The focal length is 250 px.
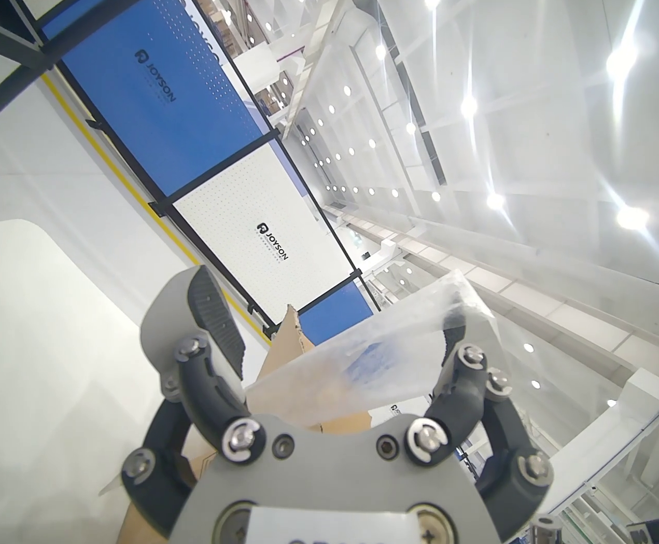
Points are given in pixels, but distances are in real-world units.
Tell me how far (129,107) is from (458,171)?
9.387 metres

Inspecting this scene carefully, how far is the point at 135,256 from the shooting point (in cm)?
144.7

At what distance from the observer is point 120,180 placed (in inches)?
67.78

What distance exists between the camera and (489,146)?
705.7 centimetres

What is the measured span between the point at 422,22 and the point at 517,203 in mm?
5866

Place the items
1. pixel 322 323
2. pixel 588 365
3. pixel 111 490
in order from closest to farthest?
pixel 111 490, pixel 322 323, pixel 588 365

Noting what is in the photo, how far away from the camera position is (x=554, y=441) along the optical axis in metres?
7.735

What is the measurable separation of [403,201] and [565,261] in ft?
23.101

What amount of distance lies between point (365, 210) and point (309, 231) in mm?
12600

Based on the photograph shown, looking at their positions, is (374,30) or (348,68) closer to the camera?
(374,30)

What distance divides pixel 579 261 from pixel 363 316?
25.528 ft

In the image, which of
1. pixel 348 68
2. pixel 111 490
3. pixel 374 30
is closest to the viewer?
pixel 111 490

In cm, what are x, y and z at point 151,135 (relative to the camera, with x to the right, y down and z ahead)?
(-133.3, -102.4, 181.3)

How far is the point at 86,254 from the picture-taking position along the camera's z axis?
44.95 inches

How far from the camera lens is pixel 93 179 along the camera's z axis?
4.811ft

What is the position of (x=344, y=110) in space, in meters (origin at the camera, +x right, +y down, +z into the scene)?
(0.686, -7.469, 11.282)

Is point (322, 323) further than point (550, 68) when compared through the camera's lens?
No

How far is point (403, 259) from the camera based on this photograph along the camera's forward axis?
45.444ft

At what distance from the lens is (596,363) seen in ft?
20.821

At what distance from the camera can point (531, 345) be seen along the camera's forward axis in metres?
8.018

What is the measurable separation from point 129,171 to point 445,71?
334.65 inches

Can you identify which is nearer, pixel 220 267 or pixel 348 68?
pixel 220 267

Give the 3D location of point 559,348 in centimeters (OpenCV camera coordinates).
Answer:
(729.8, 245.6, 729.4)
